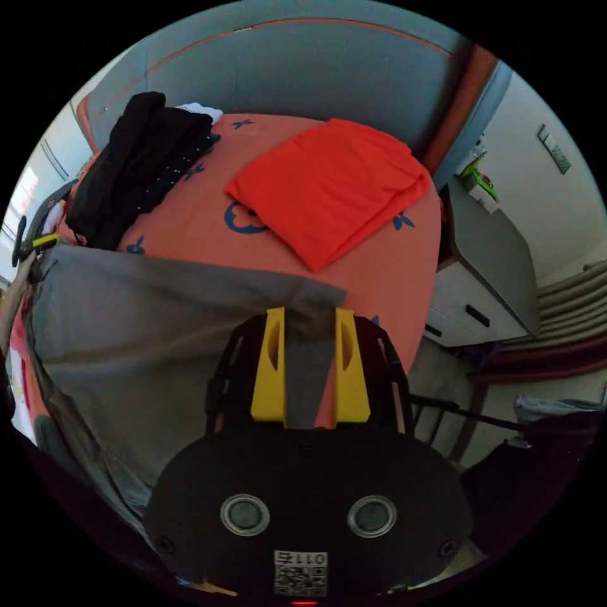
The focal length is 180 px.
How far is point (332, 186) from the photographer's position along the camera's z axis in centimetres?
18.6

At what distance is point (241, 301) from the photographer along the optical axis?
174 millimetres

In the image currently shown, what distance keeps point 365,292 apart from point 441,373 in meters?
1.023

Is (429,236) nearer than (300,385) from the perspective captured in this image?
No

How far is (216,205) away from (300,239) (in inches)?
5.75

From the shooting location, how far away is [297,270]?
0.630 ft

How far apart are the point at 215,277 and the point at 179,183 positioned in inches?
9.51

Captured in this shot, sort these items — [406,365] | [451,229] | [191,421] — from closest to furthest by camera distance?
[191,421], [406,365], [451,229]

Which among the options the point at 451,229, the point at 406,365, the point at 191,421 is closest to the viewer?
the point at 191,421

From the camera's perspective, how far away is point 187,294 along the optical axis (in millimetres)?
168

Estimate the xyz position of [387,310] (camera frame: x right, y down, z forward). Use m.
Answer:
(0.095, 0.001, 0.189)

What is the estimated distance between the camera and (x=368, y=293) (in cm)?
19.0

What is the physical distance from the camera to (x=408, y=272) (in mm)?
205

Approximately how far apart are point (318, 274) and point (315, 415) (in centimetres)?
14.4

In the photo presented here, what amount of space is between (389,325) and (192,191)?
0.352 metres

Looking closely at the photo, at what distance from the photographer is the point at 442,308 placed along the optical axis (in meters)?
0.486

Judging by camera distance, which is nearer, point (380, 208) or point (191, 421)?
point (191, 421)

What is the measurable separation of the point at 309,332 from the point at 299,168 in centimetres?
20.7

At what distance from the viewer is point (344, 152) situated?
197 mm

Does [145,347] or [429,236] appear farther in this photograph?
[429,236]

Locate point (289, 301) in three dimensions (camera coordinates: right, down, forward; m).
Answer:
(-0.014, -0.009, 0.175)

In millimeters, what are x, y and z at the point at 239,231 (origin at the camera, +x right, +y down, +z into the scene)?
(-80, -99, 204)

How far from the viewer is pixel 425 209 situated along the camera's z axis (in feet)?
0.771
